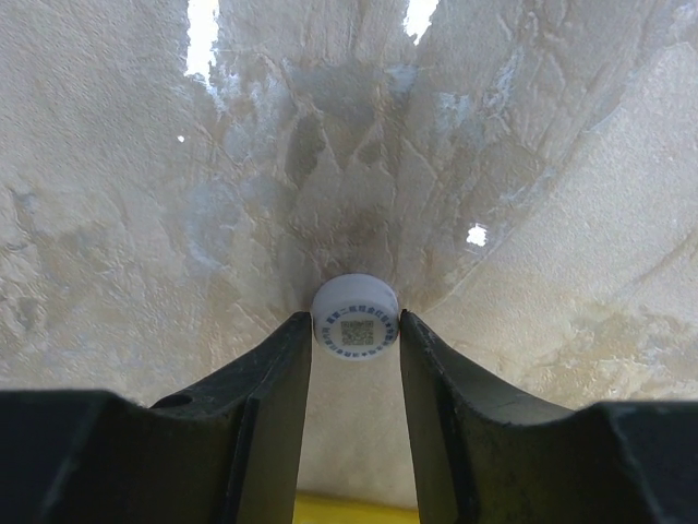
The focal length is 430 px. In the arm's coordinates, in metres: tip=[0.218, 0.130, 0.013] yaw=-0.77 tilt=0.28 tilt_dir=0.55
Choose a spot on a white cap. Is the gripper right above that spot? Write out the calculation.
White cap: at (354, 311)
Spot straight below the gripper: (353, 320)
Gap right in the picture ≈ 0.000 m
Gap up in the picture ≈ 0.008 m
Picture right, in the arm's axes = (cos(yaw), sin(yaw)) = (cos(-0.77), sin(-0.77)) = (0.718, -0.696)
Picture up, in the arm's axes = (-sin(yaw), cos(yaw)) = (0.696, 0.718)
Move = gap right · picture right + gap up · picture up = 0.000 · (0.718, -0.696) + 0.008 · (0.696, 0.718) = (0.006, 0.006) m
Goal = tip + move = (0.218, 0.130) + (0.006, 0.006) = (0.224, 0.136) m
Distance to move = √(0.006² + 0.006²) = 0.008 m
Lined up (within 0.02 m)? 0.008 < 0.02, so yes
